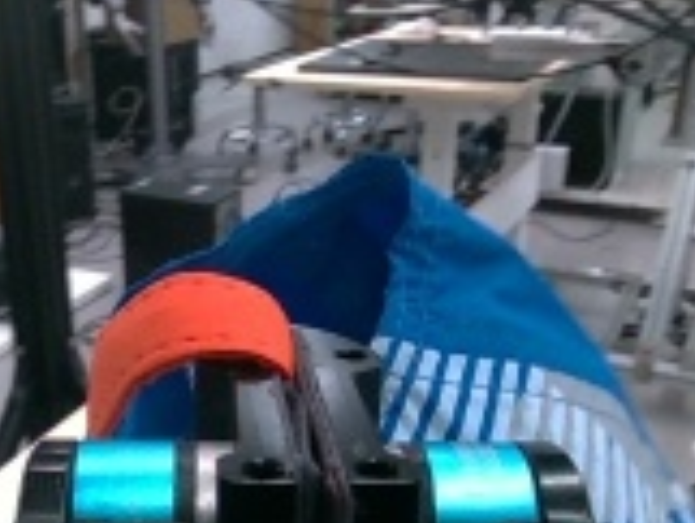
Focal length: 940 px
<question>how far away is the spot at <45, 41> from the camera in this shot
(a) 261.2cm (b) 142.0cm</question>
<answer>b</answer>
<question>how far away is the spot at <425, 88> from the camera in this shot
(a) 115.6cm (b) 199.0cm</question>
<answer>b</answer>
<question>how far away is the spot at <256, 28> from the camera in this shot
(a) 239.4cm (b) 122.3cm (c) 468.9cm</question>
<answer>c</answer>
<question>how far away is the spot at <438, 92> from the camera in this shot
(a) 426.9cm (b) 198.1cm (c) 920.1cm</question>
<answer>b</answer>
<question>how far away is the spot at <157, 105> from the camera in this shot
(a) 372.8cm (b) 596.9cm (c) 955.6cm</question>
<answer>a</answer>
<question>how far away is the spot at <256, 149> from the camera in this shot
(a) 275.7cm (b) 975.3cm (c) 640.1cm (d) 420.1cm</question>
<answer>d</answer>
